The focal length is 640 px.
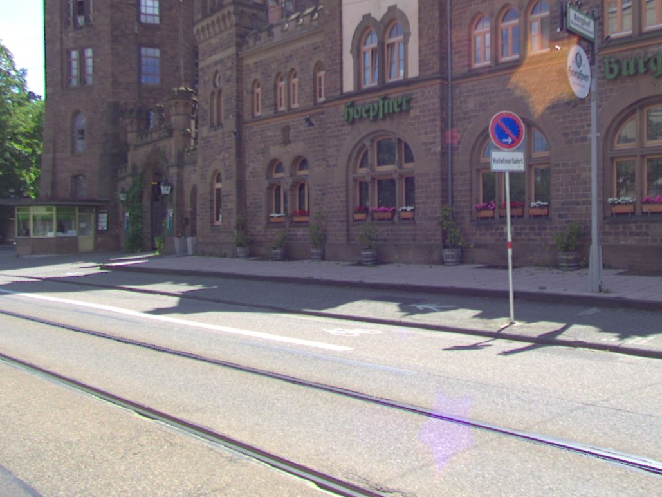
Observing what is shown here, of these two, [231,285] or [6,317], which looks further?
[231,285]

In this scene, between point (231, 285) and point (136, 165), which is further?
point (136, 165)

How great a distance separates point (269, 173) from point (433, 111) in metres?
8.88

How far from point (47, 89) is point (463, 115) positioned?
3271 cm

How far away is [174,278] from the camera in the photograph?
69.5ft

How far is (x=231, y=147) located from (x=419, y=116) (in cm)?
1001

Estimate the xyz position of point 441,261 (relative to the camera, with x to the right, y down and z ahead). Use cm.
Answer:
(311, 34, 1782)

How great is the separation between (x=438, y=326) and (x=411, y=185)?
32.0ft

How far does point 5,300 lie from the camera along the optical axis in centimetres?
1580

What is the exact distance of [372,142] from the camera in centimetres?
2023

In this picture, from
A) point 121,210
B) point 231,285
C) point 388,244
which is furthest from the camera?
point 121,210

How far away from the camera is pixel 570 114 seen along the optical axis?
15.1 m

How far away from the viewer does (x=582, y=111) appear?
14.9 m

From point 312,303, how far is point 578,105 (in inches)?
313

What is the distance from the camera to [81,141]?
1617 inches

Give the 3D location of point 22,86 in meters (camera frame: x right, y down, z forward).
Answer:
(-30.01, -15.63, 67.81)

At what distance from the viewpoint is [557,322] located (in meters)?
9.54

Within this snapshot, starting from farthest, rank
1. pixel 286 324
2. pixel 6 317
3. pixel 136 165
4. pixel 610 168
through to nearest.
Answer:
pixel 136 165
pixel 610 168
pixel 6 317
pixel 286 324

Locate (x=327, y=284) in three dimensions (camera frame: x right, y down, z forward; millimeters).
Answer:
(-34, 859, 15948)

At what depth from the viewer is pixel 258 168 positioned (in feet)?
83.0

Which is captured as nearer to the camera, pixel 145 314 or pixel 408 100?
pixel 145 314

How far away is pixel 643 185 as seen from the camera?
14.0m

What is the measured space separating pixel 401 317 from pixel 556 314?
2573 mm
